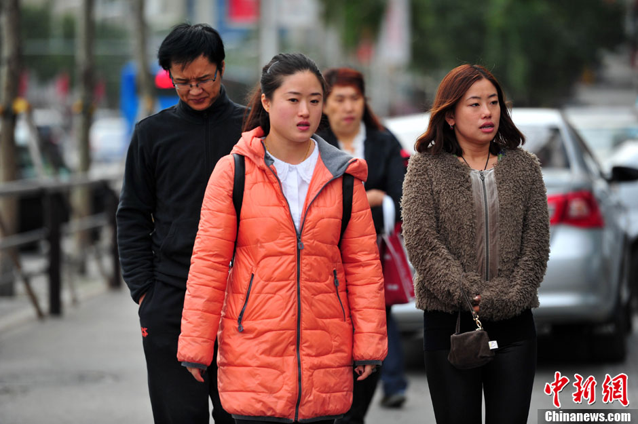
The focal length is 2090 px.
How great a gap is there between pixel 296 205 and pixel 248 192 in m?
0.18

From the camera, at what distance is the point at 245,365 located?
7.02 m

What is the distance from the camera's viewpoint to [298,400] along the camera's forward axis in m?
6.93

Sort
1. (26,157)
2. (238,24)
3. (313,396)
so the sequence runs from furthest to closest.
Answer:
1. (238,24)
2. (26,157)
3. (313,396)

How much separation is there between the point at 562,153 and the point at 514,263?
23.5 ft

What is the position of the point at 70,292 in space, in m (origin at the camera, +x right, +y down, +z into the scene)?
(-2.55, 0.83, 21.53)

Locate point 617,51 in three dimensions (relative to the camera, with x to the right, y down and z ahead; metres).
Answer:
(10.24, -5.52, 71.87)

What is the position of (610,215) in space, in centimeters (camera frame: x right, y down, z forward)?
(210, 2, 1511)

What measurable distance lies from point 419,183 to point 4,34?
16239 millimetres

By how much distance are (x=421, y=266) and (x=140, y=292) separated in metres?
1.26

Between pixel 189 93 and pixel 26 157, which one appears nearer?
pixel 189 93

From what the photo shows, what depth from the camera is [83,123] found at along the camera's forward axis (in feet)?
94.1

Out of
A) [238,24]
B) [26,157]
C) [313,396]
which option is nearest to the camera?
[313,396]

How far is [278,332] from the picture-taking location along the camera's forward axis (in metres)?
6.96

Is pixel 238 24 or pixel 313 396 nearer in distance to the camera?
pixel 313 396

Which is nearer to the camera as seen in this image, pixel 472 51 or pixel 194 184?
pixel 194 184

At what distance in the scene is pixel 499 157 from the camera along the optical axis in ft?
25.3

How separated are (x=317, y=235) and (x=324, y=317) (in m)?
0.27

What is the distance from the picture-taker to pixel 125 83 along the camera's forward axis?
53.2 m

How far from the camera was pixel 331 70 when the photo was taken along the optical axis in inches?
447

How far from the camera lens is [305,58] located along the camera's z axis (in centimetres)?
738

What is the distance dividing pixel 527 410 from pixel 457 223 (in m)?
0.71

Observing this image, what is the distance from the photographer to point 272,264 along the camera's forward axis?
700 cm
